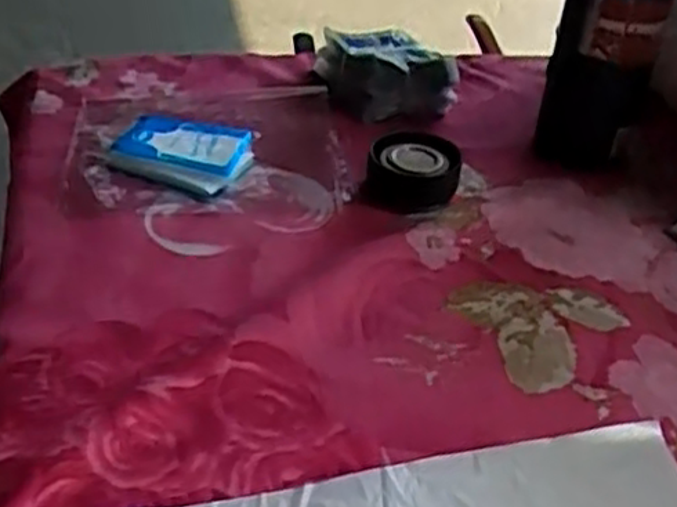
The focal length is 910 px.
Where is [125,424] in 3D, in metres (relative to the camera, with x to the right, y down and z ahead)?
(-0.107, 0.086, 0.468)

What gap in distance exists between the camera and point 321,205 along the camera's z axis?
63.1 centimetres

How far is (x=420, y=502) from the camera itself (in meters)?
0.45

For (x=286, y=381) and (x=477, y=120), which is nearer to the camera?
(x=286, y=381)

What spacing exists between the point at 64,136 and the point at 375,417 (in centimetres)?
34.2

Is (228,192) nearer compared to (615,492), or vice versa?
(615,492)

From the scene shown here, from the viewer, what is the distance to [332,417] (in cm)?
48.1

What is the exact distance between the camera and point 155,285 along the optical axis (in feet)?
1.85

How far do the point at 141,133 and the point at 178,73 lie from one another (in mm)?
106

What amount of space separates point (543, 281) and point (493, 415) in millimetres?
127

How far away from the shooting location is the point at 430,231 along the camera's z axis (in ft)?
2.00

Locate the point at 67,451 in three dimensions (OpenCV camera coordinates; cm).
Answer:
(-13.1, 9.5, 45.2)

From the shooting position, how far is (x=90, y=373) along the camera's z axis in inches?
19.81

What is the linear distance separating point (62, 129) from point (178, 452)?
32.3 cm

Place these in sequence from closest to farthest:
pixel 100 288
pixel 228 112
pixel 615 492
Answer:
pixel 615 492
pixel 100 288
pixel 228 112

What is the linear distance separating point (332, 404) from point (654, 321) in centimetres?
22.1

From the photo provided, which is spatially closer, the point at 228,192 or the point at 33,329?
the point at 33,329

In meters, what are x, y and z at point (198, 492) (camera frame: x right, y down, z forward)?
(-0.067, 0.115, 0.447)

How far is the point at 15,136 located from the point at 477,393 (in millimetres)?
430

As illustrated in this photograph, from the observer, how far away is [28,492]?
44.0cm

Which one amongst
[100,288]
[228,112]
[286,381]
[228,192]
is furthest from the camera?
[228,112]

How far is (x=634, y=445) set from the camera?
47.9cm

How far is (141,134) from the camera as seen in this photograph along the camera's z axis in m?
0.66
